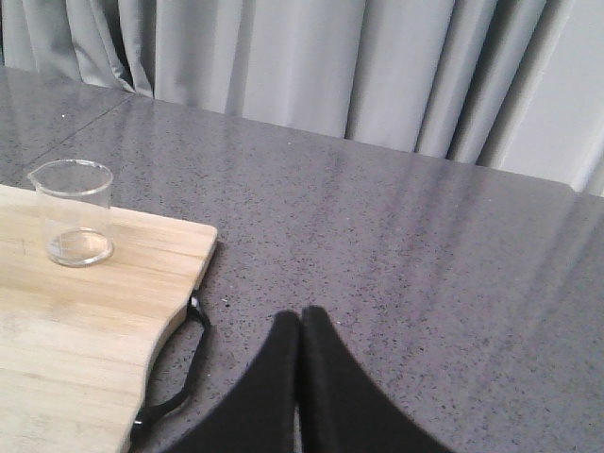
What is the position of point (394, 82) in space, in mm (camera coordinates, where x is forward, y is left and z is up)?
(668, -129, 193)

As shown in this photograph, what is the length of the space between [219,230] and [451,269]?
0.739 feet

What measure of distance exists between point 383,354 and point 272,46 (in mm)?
498

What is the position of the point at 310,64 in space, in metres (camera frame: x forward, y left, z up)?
(0.656, -0.008, 0.215)

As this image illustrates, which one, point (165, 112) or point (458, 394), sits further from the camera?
point (165, 112)

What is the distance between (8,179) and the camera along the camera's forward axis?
1.442ft

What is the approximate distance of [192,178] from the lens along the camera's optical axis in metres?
0.507

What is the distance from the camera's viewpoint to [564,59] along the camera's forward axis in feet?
2.066

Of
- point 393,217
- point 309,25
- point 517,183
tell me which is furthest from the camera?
point 517,183

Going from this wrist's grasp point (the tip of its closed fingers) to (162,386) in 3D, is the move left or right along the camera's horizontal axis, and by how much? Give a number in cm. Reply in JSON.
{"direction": "left", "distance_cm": 8.6}

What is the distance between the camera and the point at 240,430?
6.6 centimetres

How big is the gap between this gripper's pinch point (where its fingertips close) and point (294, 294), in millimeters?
256

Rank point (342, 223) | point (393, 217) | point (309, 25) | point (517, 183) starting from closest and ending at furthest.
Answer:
point (342, 223) → point (393, 217) → point (309, 25) → point (517, 183)

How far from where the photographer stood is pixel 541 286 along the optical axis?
0.451 m

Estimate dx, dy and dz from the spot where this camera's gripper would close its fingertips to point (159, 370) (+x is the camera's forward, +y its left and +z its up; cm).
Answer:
(17.0, 9.1, -6.3)

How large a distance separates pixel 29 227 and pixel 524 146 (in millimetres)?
644

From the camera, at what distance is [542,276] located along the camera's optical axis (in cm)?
46.7

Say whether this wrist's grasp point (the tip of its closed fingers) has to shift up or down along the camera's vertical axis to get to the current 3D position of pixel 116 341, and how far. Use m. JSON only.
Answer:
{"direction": "down", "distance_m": 0.042}

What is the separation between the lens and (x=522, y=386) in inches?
13.10

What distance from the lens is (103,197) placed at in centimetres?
31.4

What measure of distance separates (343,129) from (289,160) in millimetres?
147

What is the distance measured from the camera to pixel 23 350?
0.259m

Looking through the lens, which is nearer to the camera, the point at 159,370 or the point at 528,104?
the point at 159,370

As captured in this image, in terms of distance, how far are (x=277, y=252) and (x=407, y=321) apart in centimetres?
12.7

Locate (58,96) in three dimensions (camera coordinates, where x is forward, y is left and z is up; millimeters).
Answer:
(633, 335, 163)

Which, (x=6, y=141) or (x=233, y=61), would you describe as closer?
(x=6, y=141)

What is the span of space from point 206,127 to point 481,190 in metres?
0.388
